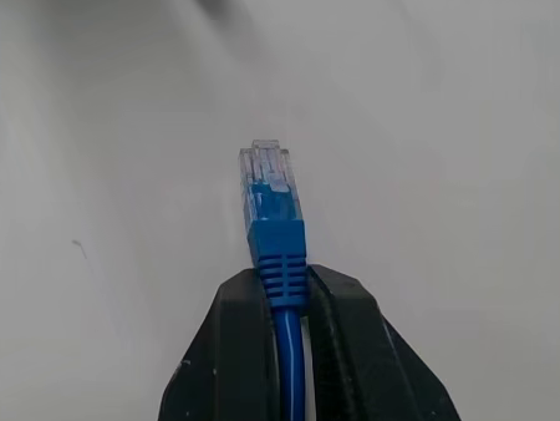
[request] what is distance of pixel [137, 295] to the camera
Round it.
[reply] I'd say 10 cm.
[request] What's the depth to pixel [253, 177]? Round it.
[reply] 10 cm.
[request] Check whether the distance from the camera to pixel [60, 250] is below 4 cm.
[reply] No.
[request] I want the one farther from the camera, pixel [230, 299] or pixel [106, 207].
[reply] Pixel [106, 207] is more distant.
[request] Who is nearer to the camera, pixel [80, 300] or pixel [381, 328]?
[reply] Pixel [381, 328] is nearer the lens.
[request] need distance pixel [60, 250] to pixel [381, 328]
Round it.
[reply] About 7 cm, straight-line.
